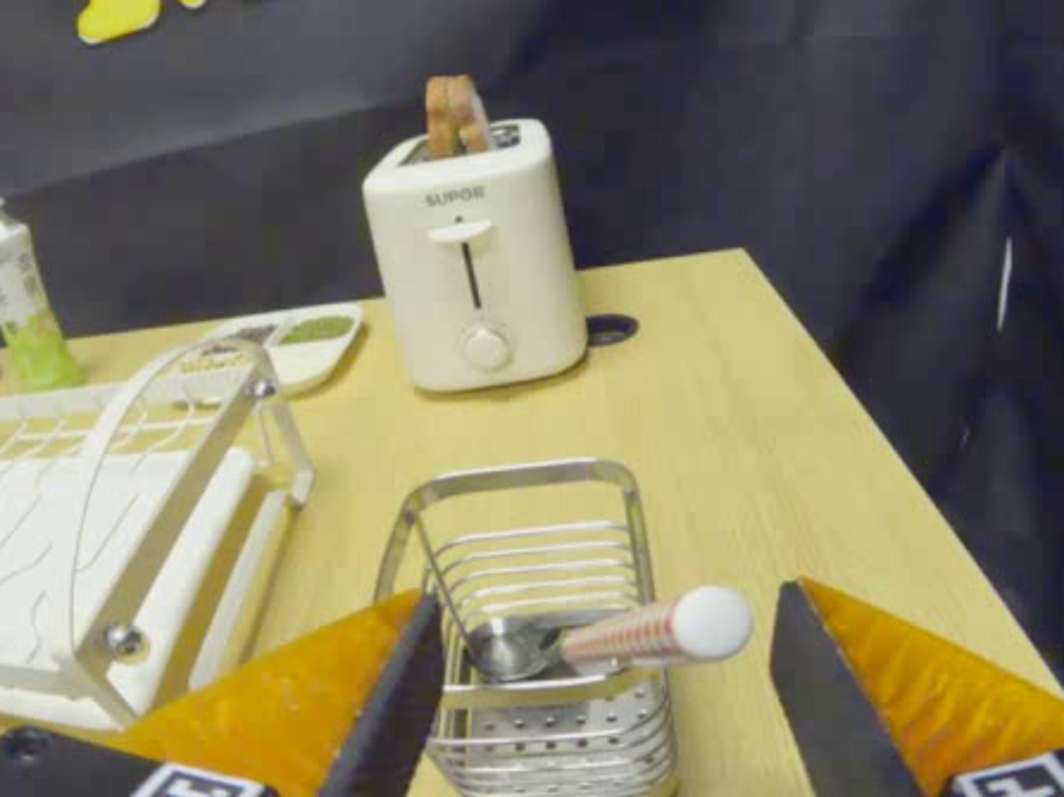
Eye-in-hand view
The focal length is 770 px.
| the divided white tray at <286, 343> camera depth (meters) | 0.61 |
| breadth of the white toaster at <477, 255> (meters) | 0.12 |
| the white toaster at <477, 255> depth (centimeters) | 45 |
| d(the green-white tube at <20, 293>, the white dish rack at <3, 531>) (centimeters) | 30 |
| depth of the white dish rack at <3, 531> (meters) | 0.33 |
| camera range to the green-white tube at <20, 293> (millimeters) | 523 |
